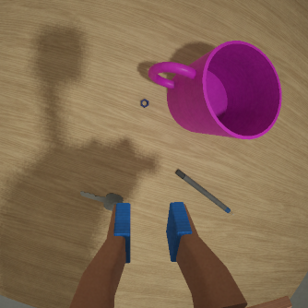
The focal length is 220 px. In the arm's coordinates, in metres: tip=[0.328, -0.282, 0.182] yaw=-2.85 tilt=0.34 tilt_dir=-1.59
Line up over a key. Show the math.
Key: pixel (106, 200)
Where the gripper would land: (125, 164)
Error right in the image ≈ -0.025 m
Error up in the image ≈ -0.046 m
Image right, in the arm's axes = (cos(yaw), sin(yaw)) = (cos(-2.85), sin(-2.85)) = (-0.958, -0.287)
Image up, in the arm's axes = (-sin(yaw), cos(yaw)) = (0.287, -0.958)
Move = error right × image right + error up × image up = -0.025 × (-0.958, -0.287) + (-0.046) × (0.287, -0.958) = (0.011, 0.051) m
New position = tip + move = (0.328, -0.282) + (0.011, 0.051) = (0.339, -0.231) m
Length of the move = √(0.011² + 0.051²) = 0.052 m
Lined up before the move (within 0.02 m)? 0.052 ≥ 0.02, so no
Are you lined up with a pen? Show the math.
Pen: pixel (203, 191)
Where the gripper would land: (125, 164)
Error right in the image ≈ 0.105 m
Error up in the image ≈ -0.039 m
Image right, in the arm's axes = (cos(yaw), sin(yaw)) = (cos(-2.85), sin(-2.85)) = (-0.958, -0.287)
Image up, in the arm's axes = (-sin(yaw), cos(yaw)) = (0.287, -0.958)
Move = error right × image right + error up × image up = 0.105 × (-0.958, -0.287) + (-0.039) × (0.287, -0.958) = (-0.112, 0.007) m
New position = tip + move = (0.328, -0.282) + (-0.112, 0.007) = (0.216, -0.275) m
Length of the move = √((-0.112)² + 0.007²) = 0.112 m
Lined up (within 0.02 m)? 0.112 ≥ 0.02, so no
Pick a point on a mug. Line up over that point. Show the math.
Mug: pixel (230, 91)
Where the gripper would land: (125, 164)
Error right in the image ≈ 0.139 m
Error up in the image ≈ 0.096 m
Image right, in the arm's axes = (cos(yaw), sin(yaw)) = (cos(-2.85), sin(-2.85)) = (-0.958, -0.287)
Image up, in the arm's axes = (-sin(yaw), cos(yaw)) = (0.287, -0.958)
Move = error right × image right + error up × image up = 0.139 × (-0.958, -0.287) + 0.096 × (0.287, -0.958) = (-0.106, -0.132) m
New position = tip + move = (0.328, -0.282) + (-0.106, -0.132) = (0.222, -0.414) m
Length of the move = √((-0.106)² + (-0.132)²) = 0.169 m
Lined up before the move (within 0.02 m)? 0.169 ≥ 0.02, so no
